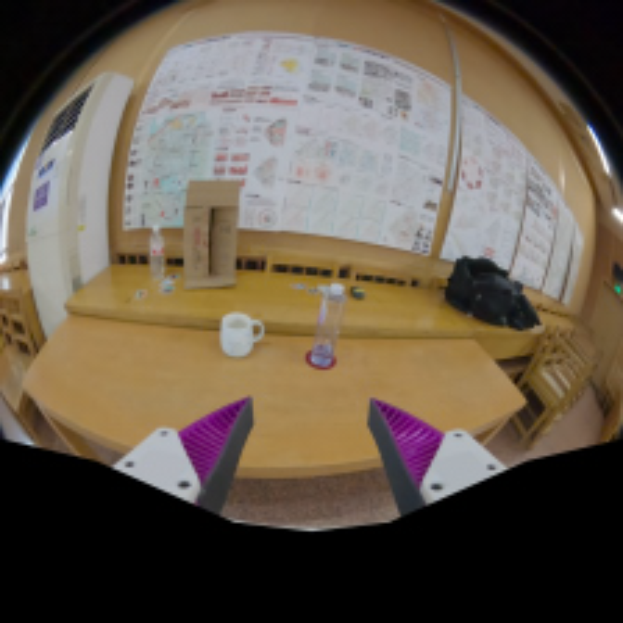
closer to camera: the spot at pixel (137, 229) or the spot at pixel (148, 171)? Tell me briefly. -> Closer: the spot at pixel (148, 171)
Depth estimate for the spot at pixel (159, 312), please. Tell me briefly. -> That's 0.67 metres.
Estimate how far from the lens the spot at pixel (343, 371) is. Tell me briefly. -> 0.67 metres from the camera.
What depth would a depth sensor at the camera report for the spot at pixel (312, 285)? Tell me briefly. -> Roughly 1.06 metres from the viewpoint.
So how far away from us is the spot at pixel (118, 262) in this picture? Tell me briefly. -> It's about 1.00 metres away.
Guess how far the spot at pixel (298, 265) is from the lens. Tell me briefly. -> Roughly 1.17 metres.
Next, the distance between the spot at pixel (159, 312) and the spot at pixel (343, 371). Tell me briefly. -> It's about 0.60 metres.
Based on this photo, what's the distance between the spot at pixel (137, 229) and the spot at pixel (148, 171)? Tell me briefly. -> Best guess: 0.31 metres.
